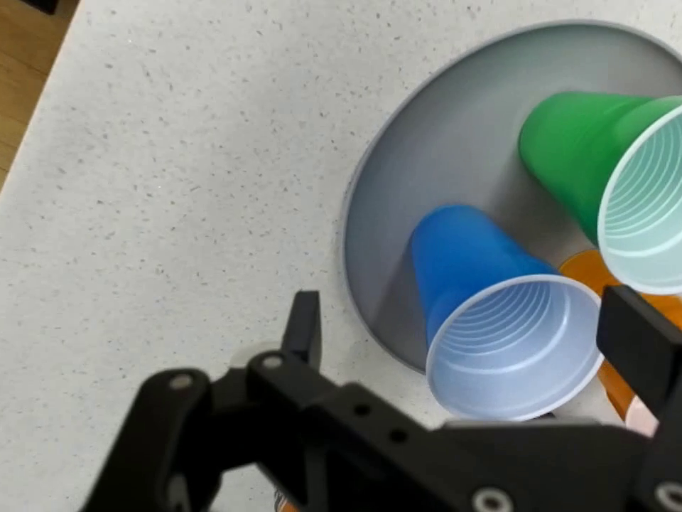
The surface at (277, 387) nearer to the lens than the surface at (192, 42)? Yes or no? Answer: Yes.
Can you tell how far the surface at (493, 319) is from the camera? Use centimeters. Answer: 30
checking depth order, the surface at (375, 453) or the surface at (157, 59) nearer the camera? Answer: surface at (375, 453)
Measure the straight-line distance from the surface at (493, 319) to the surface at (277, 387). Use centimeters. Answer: 23
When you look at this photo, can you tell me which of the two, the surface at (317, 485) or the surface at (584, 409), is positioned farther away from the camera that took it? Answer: surface at (584, 409)
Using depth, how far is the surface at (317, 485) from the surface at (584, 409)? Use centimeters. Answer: 43
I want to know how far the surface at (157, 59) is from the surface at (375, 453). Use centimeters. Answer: 26
